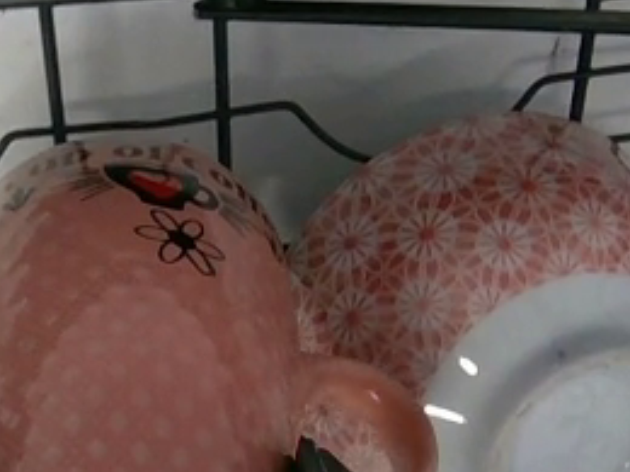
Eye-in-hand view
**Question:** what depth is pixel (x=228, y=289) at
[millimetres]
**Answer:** 154 millimetres

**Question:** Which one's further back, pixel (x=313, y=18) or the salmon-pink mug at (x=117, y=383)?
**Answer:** pixel (x=313, y=18)

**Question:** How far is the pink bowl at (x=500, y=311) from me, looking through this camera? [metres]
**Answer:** 0.209 metres

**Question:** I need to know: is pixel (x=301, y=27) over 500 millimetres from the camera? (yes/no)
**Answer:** no

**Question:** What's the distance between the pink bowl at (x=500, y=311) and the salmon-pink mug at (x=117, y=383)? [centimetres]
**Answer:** 10.0 centimetres

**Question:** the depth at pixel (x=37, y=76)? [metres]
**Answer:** 0.208 metres

